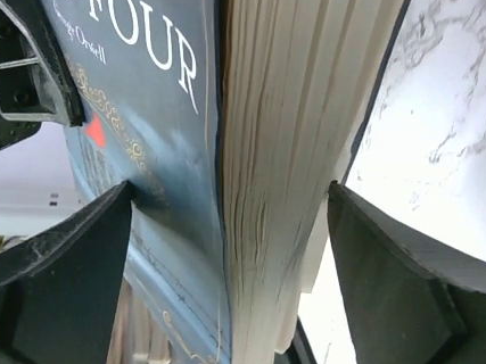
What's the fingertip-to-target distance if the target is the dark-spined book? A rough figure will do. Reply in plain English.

Something like 8 centimetres.

